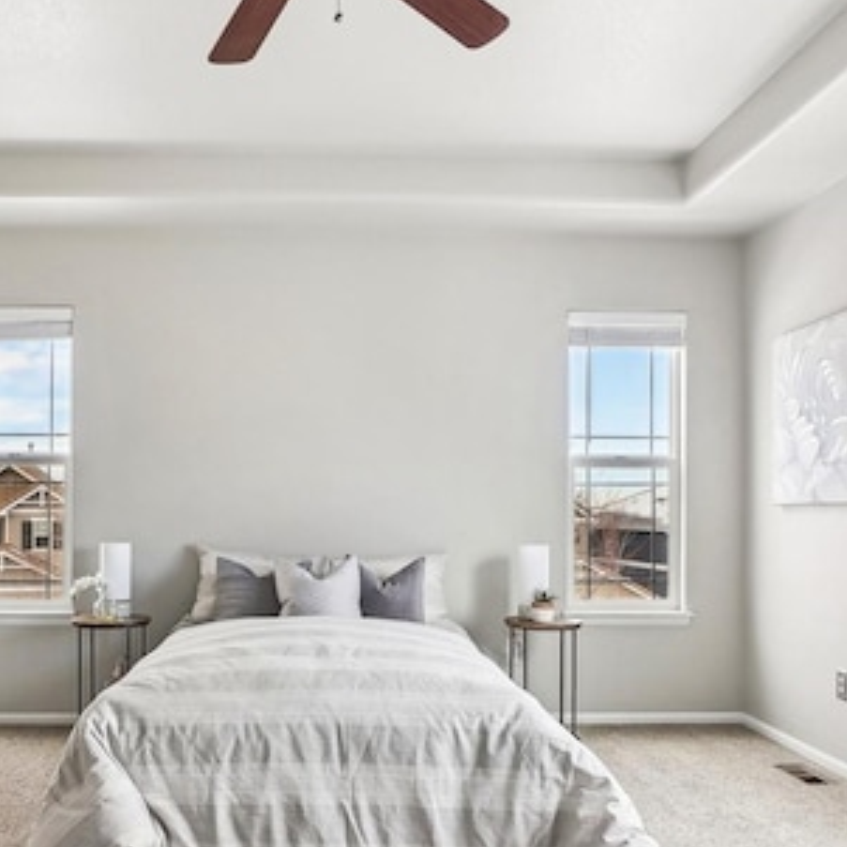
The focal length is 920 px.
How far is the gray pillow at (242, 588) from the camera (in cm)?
441.8
